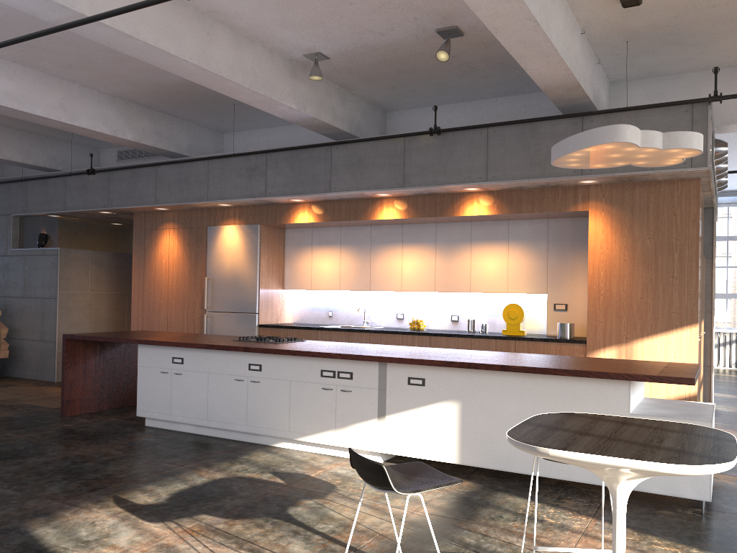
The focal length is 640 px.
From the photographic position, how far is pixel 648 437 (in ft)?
8.20

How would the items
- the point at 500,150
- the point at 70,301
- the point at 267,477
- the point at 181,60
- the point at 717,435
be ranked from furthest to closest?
1. the point at 70,301
2. the point at 500,150
3. the point at 181,60
4. the point at 267,477
5. the point at 717,435

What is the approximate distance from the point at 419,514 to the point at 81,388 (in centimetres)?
507

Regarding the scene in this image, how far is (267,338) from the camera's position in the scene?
690 centimetres

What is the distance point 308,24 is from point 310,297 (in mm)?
4421

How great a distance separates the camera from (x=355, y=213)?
821 cm

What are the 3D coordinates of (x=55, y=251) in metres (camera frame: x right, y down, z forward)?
(-5.44, -0.62, 10.20)

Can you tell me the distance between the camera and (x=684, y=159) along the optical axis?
5.26m

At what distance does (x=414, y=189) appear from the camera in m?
7.39

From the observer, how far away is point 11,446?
19.5 ft

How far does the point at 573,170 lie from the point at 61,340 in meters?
8.34

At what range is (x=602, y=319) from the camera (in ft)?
22.1

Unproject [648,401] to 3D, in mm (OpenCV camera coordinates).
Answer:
(2071, 907, 5211)

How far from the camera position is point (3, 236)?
35.6ft

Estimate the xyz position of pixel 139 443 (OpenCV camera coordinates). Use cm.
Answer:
(-249, 148, 620)

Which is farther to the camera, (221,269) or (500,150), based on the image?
(221,269)

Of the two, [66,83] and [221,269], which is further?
[221,269]

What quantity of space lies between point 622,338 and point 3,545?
220 inches

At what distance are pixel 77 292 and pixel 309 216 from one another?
461cm

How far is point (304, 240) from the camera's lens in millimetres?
9222

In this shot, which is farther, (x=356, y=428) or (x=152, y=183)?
(x=152, y=183)

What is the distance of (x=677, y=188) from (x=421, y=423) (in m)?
3.55

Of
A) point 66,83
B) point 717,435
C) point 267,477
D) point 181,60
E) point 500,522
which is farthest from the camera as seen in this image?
point 66,83
